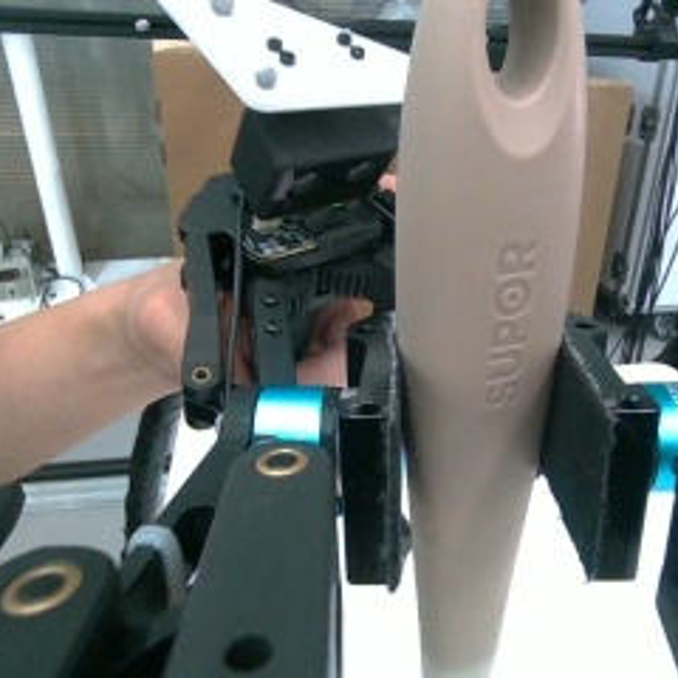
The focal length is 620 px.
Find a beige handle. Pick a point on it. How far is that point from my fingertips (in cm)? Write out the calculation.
Where the fingertips would meet: at (455, 374), depth ≈ 11.2 cm
Beige handle: at (492, 148), depth ≈ 7.1 cm
Forward = object depth - fingertip depth = 7.1 - 11.2 = -4.1 cm
Right of the fingertips ≈ 0.1 cm
Down from the fingertips ≈ -2.8 cm
Total distance = sqrt(forward^2 + right^2 + down^2) = sqrt((-4.1)^2 + 0.1^2 + (-2.8)^2) = 5.0 cm
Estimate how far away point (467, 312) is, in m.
0.082
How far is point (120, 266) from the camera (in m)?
2.750
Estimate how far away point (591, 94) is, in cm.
180.7
